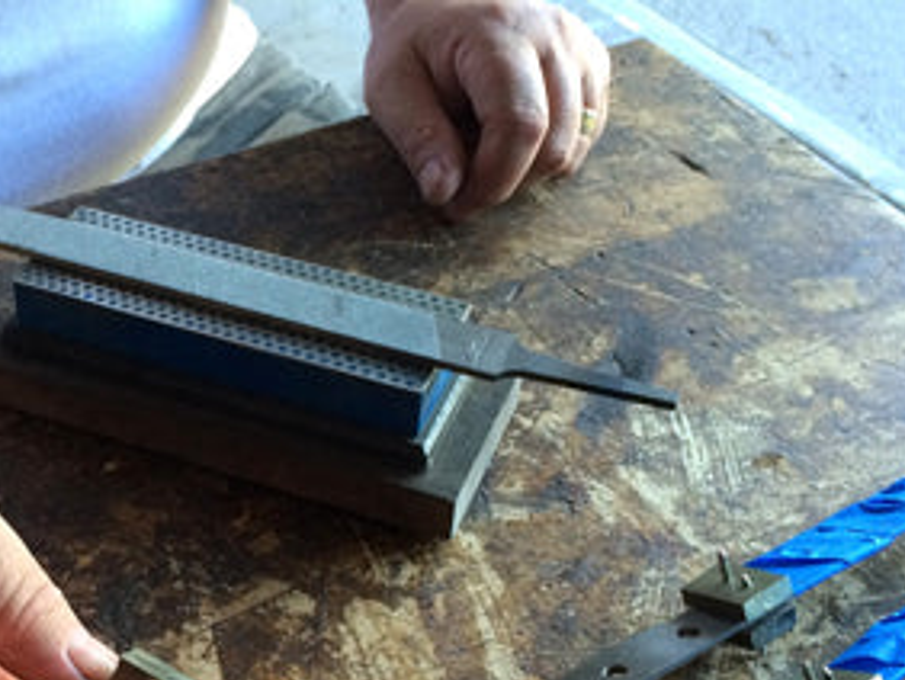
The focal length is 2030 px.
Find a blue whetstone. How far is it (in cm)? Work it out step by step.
Pixel: (242, 338)
Edges: (17, 280), (447, 392)
Size in pixels = √((447 - 17)² + (392 - 280)²) = 444 px
Physical size ≈ 15.4 cm
Depth = focal length × physical size / size in pixels = 2030 × 15.4 / 444 = 70.4 cm
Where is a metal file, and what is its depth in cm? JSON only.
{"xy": [255, 293], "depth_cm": 70.9}
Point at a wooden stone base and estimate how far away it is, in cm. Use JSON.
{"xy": [271, 441], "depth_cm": 70.7}
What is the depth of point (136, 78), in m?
0.925
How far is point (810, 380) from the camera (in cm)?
74.1
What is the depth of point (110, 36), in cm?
89.9
